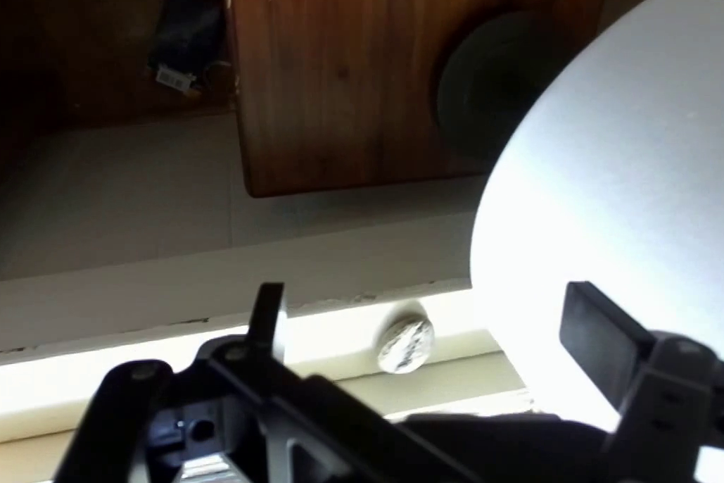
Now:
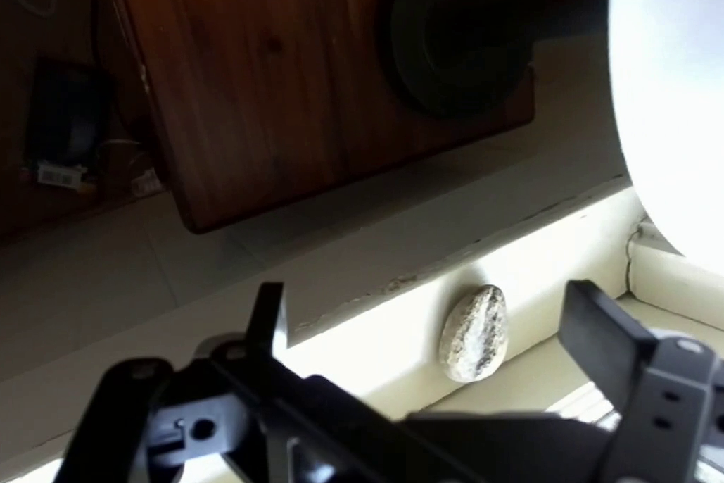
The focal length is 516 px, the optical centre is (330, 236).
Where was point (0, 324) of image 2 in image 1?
[110, 212]
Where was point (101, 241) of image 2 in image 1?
[193, 150]
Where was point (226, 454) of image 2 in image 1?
on the gripper
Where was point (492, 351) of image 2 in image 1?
[409, 360]
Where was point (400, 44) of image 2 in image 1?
[447, 91]
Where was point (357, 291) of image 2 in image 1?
[335, 293]
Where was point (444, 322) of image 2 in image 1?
[384, 333]
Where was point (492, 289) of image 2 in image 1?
[421, 323]
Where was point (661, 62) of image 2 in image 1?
[497, 265]
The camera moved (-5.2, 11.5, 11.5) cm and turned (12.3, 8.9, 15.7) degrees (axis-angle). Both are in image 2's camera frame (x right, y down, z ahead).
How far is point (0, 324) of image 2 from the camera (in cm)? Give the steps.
Same point in image 1: (110, 212)
Lens distortion: small
Without the rotation = (110, 212) rotated by (-12.3, -8.9, -15.7) degrees = (19, 405)
Disparity in y = 405 - 324 = 81 px
Pixels from centre = 405 - 236 = 169 px
Depth = (focal length · move down - pixels from centre · move ahead) / disparity = (516 · 11.5 - 169 · 11.5) / 81 = (5934 - 1943.5) / 81 = 3990.5 / 81 = 49.3 cm
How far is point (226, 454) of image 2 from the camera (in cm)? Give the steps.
Same point in image 1: it moves with the camera, so can't triangulate
Depth ≈ 11.5 cm
